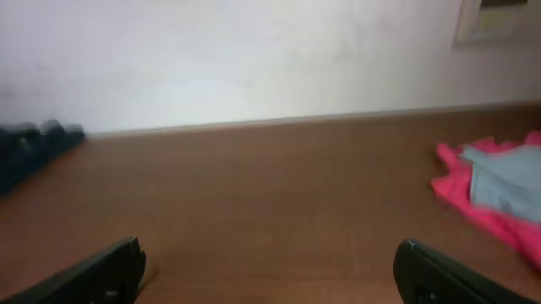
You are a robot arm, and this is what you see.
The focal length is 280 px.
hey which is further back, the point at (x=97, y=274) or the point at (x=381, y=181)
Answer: The point at (x=381, y=181)
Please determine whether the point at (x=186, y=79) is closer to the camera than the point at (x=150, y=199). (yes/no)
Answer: No
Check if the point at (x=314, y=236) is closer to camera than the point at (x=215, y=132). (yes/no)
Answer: Yes
